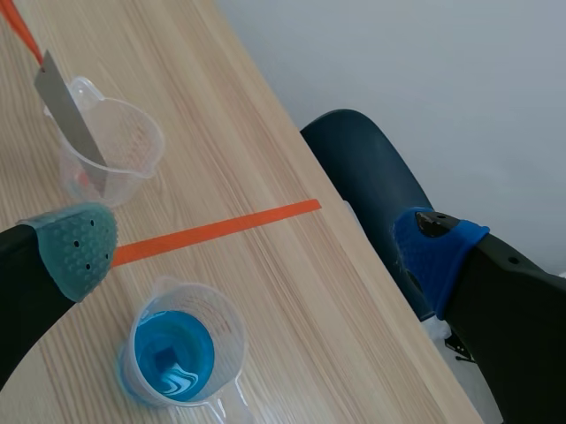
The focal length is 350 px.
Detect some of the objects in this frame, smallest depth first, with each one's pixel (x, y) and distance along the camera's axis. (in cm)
- gray metal strip: [49, 82]; 27.0 cm
- blue liquid: [174, 352]; 31.8 cm
- clear plastic measuring cup: [186, 347]; 32.2 cm
- orange tape strip: [140, 250]; 37.2 cm
- clear plastic measuring cup: [131, 144]; 38.5 cm
- dark blue chair: [365, 169]; 68.6 cm

